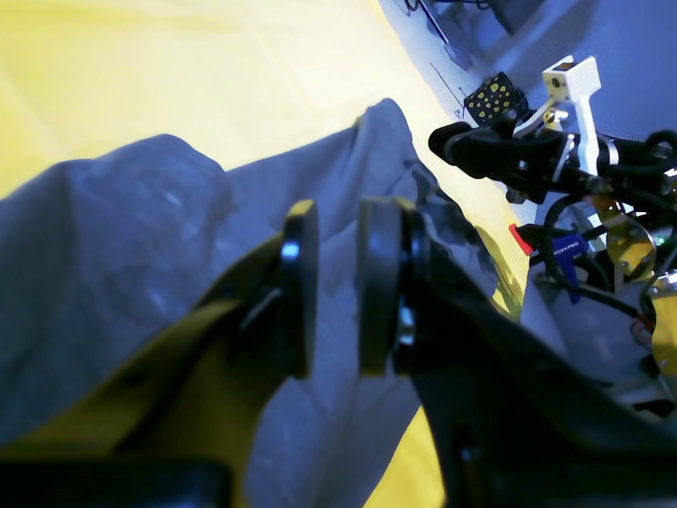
Camera-to-spot at pixel <237, 56> range? Roughly is fine. Don't use digits. Answer: Three hundred ten millimetres
Camera-to-spot at pixel <305, 174> range? Roughly is fine. Don't use digits. Answer: Three hundred two millimetres
Camera-to-spot at pixel <38, 200> range? Roughly is fine. Don't use digits. Answer: One hundred fifty-eight millimetres
Camera-to-spot at pixel <630, 212> range? Roughly is fine. Don't use digits. Answer: Three hundred ninety millimetres
Camera-to-spot at pixel <613, 148> range? Roughly is fine. Don't use digits. Answer: Three hundred eighty-eight millimetres
Camera-to-spot at pixel <404, 342> range? Roughly is fine. Don't use digits. Answer: Ninety-six millimetres
need distance the spot at pixel <237, 56> to the spot at pixel <305, 174>
Roughly is fine. Don't use digits. Answer: One hundred two millimetres
